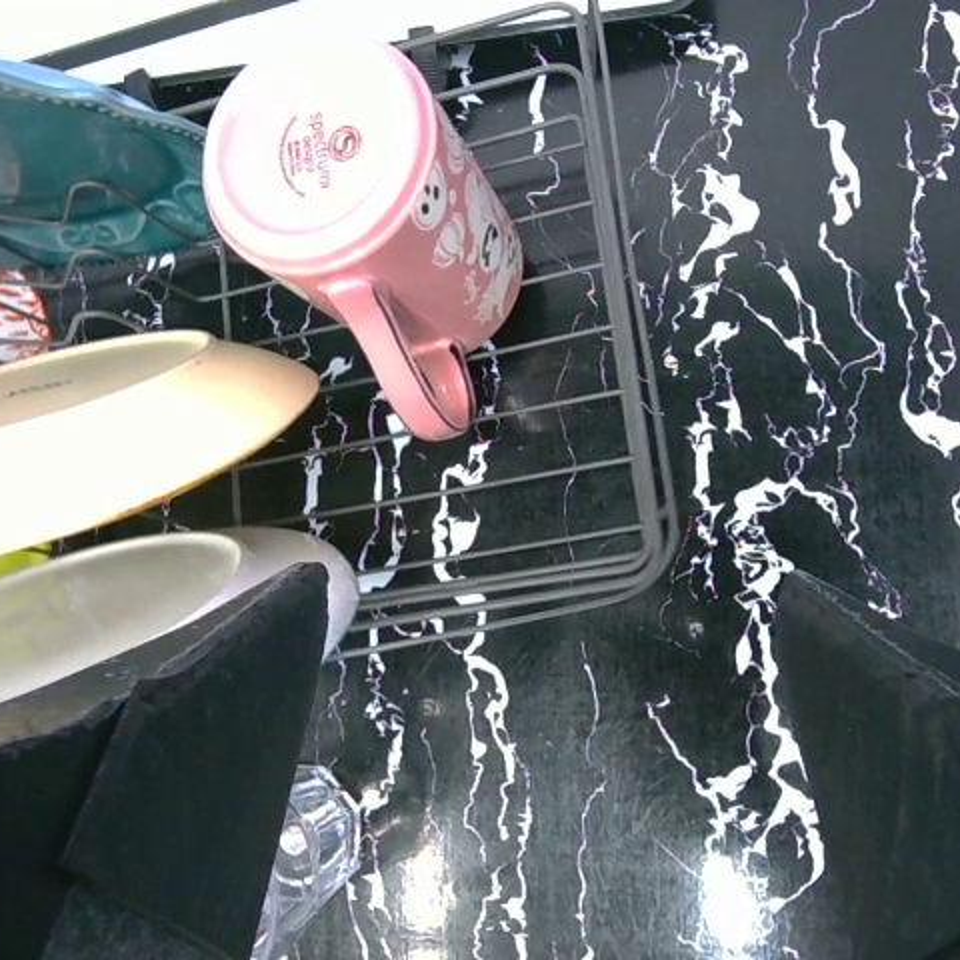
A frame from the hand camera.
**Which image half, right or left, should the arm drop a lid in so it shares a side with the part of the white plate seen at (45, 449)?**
left

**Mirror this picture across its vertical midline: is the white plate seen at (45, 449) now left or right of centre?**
right

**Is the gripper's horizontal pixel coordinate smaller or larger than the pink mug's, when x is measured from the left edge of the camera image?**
larger

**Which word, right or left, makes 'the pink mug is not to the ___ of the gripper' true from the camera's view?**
right

